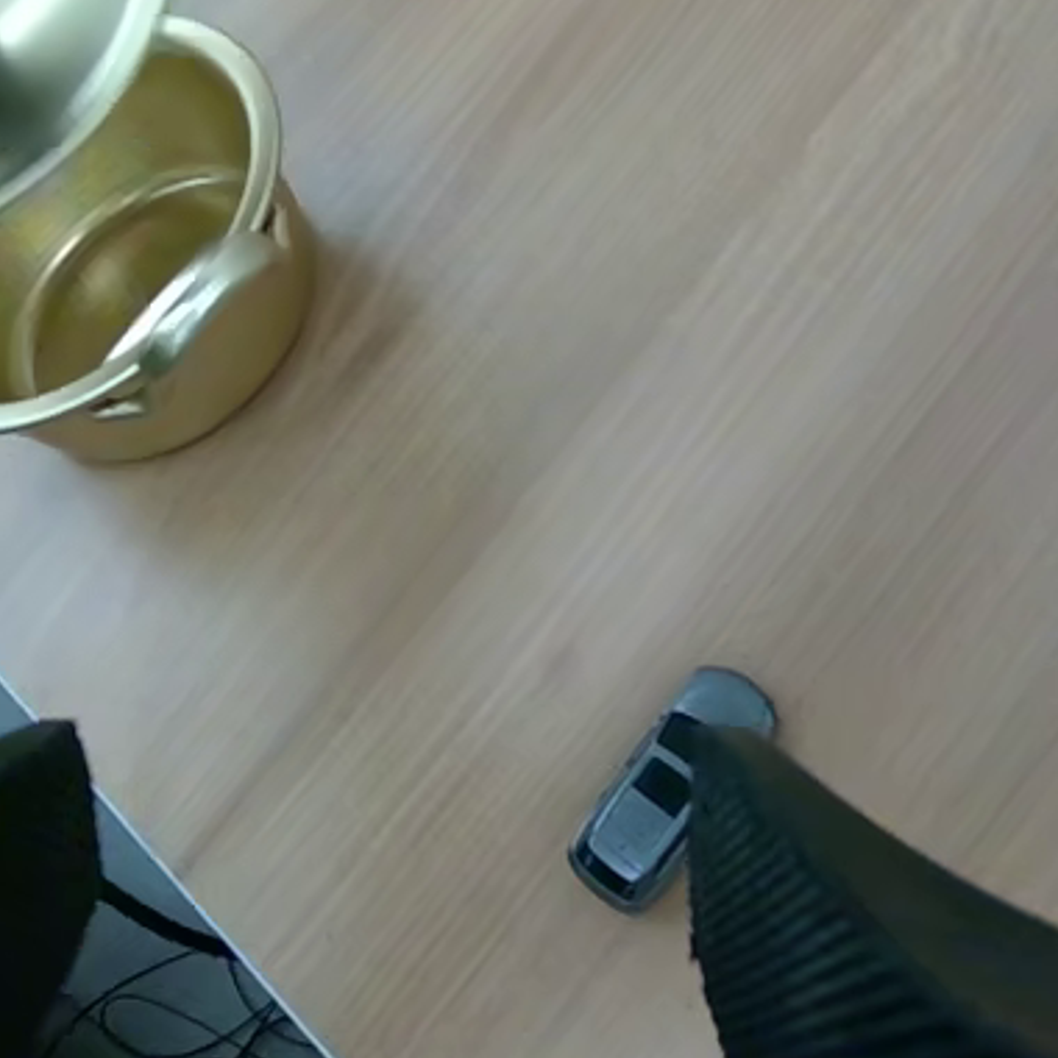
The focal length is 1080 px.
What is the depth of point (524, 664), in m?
0.319
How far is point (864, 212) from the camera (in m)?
0.348
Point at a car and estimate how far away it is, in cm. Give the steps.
Location: (627, 850)
Edge pixels: (597, 895), (748, 678)
Size in the image = √((748 - 597)² + (895 - 678)²) = 264 px
True size ≈ 6.8 cm
Distance = focal length × true size / size in the image = 1080 × 6.8 / 264 = 27.8 cm
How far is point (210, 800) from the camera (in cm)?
33.0
